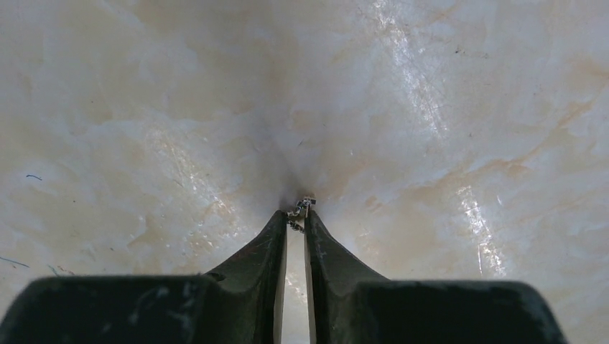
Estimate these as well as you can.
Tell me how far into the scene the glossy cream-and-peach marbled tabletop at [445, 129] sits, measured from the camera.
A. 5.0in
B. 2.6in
A
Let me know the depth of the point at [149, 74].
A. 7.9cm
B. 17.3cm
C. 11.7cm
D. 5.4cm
C
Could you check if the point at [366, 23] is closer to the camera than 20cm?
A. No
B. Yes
B
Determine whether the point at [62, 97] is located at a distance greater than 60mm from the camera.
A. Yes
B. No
A
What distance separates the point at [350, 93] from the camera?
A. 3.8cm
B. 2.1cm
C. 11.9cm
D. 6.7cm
C
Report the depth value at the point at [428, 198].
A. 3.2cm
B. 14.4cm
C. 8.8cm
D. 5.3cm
B
